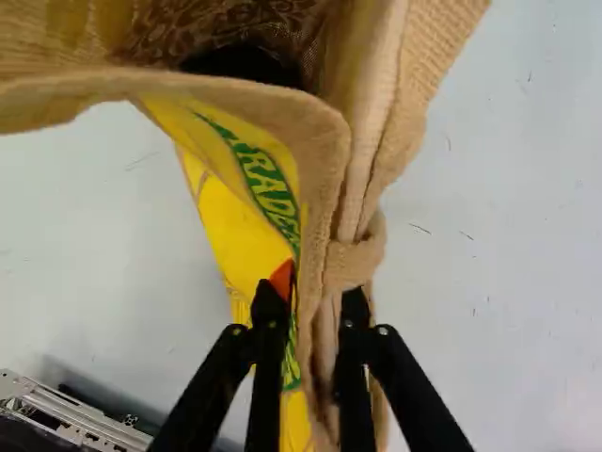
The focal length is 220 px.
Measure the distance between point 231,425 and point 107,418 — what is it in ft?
0.74

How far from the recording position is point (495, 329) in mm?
440

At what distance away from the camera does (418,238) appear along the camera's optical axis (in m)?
0.38

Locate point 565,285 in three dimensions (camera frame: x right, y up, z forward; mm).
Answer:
(502, -98, 424)

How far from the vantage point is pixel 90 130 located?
1.023ft

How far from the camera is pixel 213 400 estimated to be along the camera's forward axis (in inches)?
3.71

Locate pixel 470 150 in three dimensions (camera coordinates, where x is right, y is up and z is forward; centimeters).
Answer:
(25.2, 13.4, 34.8)

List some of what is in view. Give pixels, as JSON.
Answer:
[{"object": "bag", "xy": [240, 231]}]

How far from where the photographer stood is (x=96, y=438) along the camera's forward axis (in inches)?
14.29

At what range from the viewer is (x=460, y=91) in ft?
1.06

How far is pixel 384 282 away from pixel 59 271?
551 mm

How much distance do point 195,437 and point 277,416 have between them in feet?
0.10

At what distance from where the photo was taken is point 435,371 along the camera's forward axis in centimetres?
45.8

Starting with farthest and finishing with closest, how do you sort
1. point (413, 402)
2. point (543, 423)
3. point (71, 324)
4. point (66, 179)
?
point (543, 423)
point (71, 324)
point (66, 179)
point (413, 402)

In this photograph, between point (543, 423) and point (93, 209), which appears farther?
point (543, 423)

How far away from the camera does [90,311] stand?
1.259 feet

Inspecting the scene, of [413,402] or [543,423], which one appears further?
[543,423]

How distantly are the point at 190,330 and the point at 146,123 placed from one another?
342 millimetres
